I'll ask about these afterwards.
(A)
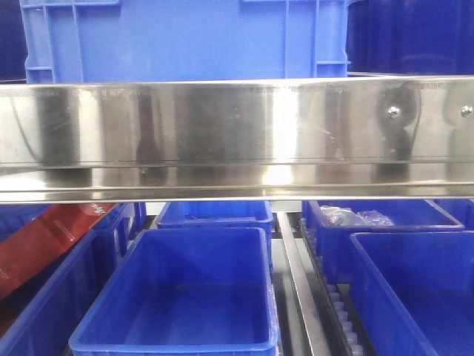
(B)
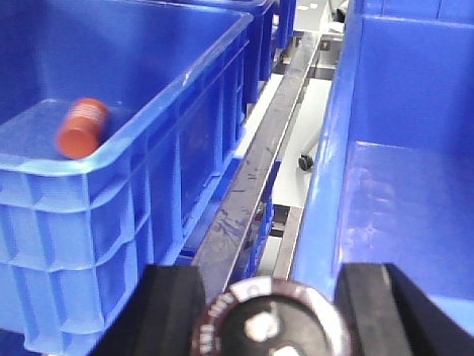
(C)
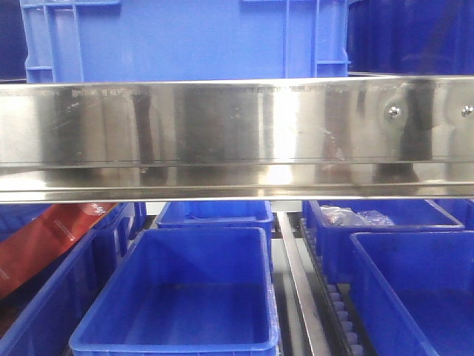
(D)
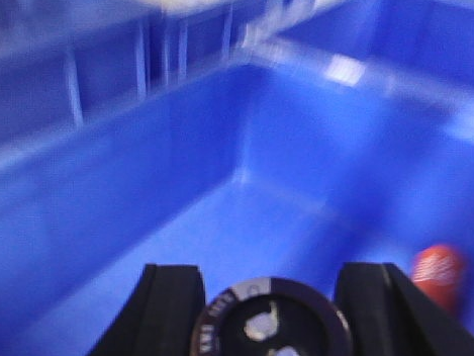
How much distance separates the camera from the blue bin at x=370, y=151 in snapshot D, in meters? 0.477 m
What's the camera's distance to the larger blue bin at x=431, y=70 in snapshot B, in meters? 0.565 m
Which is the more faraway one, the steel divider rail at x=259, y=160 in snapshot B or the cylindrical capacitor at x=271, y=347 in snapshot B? The steel divider rail
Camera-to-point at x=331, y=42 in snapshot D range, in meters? 0.697 m
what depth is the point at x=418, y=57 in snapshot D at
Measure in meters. 0.889 m
